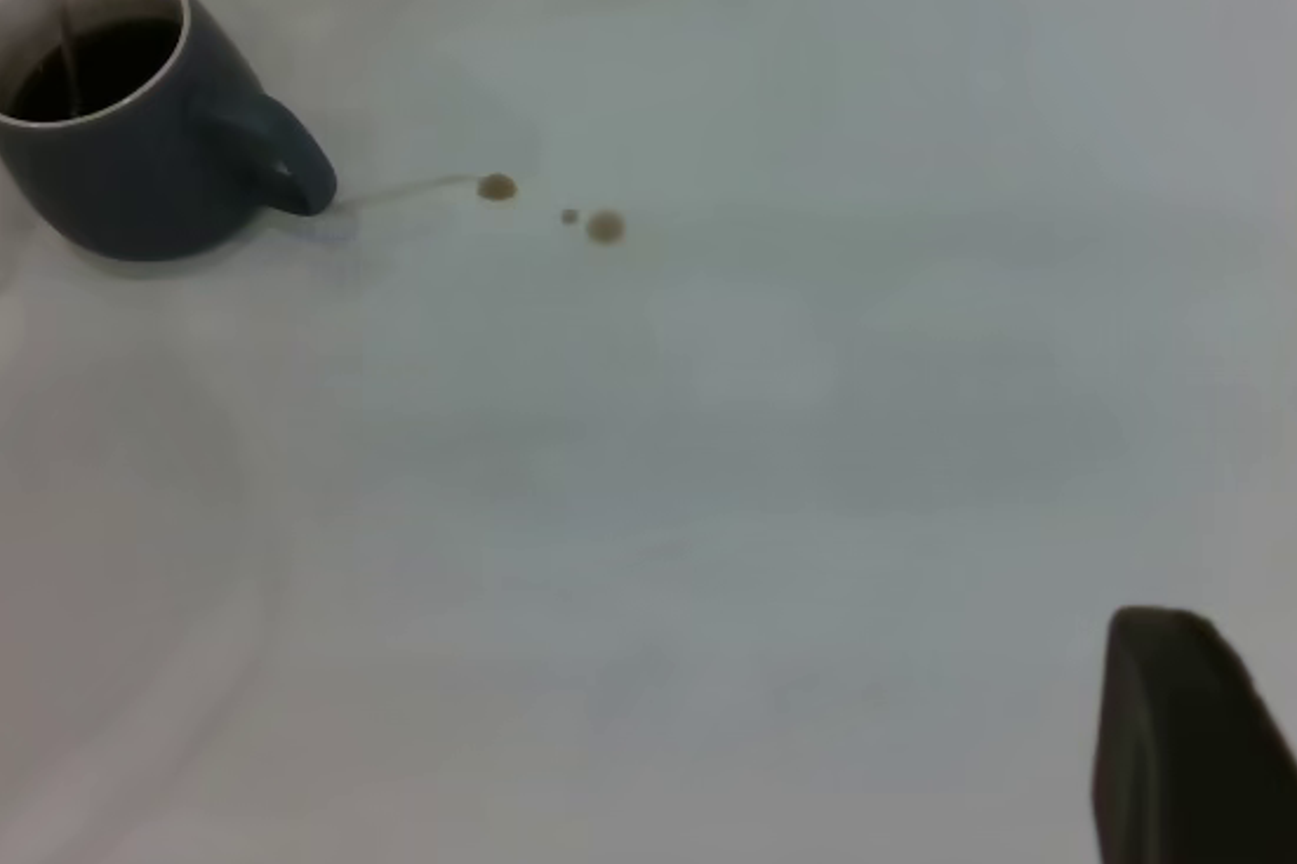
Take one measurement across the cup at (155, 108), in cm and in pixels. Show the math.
Actual size ≈ 9.4 cm
Opposite edges: (36, 209), (233, 44)
Apparent size = sqrt((233 - 36)^2 + (209 - 44)^2) = 257 px
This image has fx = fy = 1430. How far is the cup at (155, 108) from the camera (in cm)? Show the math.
Depth = focal length * actual size / apparent size = 1430 * 9.4 / 257 = 52.3 cm
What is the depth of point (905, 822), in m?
0.452
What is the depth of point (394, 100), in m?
0.601
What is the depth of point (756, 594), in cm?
49.0
